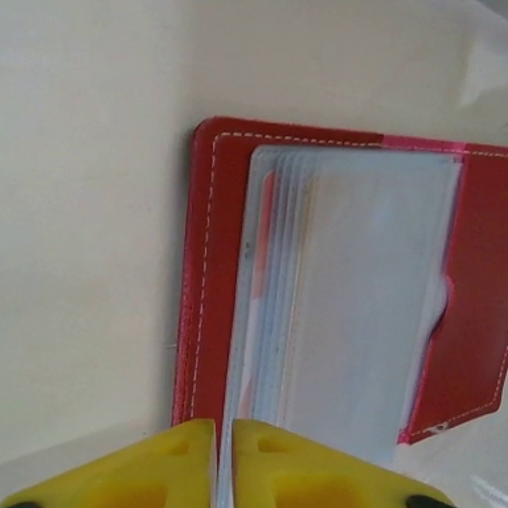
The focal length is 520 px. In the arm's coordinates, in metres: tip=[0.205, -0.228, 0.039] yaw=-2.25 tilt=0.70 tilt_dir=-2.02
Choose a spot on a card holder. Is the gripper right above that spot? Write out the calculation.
Card holder: pixel (492, 279)
Where the gripper would land: (155, 392)
Gap right in the picture ≈ 0.131 m
Gap up in the picture ≈ -0.005 m, ignoring height (the point only appears above the landing spot because of the viewpoint)
Picture right, in the arm's axes = (cos(yaw), sin(yaw)) = (cos(-2.25), sin(-2.25)) = (-0.628, -0.778)
Picture up, in the arm's axes = (-sin(yaw), cos(yaw)) = (0.778, -0.628)
Move = gap right · picture right + gap up · picture up = 0.131 · (-0.628, -0.778) + (-0.005) · (0.778, -0.628) = (-0.086, -0.099) m
Target = tip + move = (0.205, -0.228) + (-0.086, -0.099) = (0.119, -0.327) m
Length of the move = √((-0.086)² + (-0.099)²) = 0.131 m
Lined up (within 0.02 m)? 0.131 ≥ 0.02, so no
